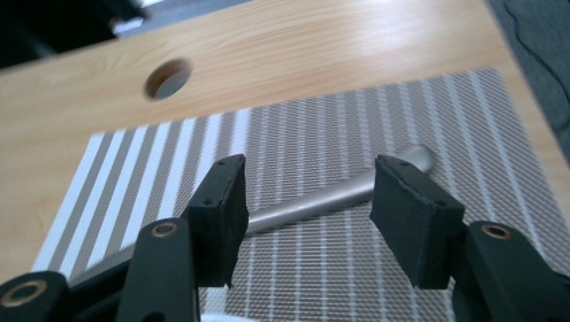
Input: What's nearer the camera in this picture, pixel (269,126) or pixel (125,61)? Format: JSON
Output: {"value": "pixel (269,126)"}
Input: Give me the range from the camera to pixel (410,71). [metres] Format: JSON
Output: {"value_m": 0.178}
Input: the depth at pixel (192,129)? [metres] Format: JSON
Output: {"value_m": 0.212}
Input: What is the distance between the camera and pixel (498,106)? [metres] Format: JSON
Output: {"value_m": 0.150}
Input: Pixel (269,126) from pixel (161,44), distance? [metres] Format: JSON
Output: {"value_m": 0.173}
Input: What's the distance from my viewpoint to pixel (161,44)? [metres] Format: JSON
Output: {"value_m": 0.287}
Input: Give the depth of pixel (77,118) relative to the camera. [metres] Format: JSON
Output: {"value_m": 0.269}
